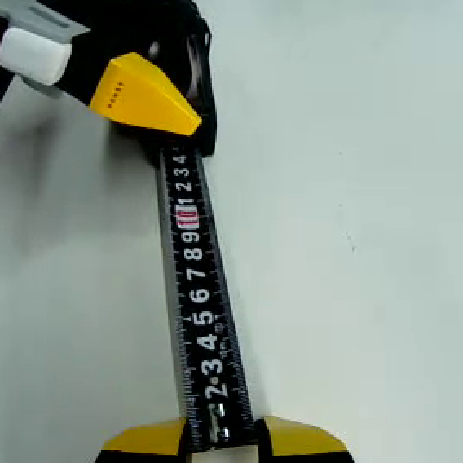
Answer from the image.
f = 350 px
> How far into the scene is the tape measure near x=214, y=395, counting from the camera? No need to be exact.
11 cm.
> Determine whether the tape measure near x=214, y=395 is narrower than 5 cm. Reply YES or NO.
YES.
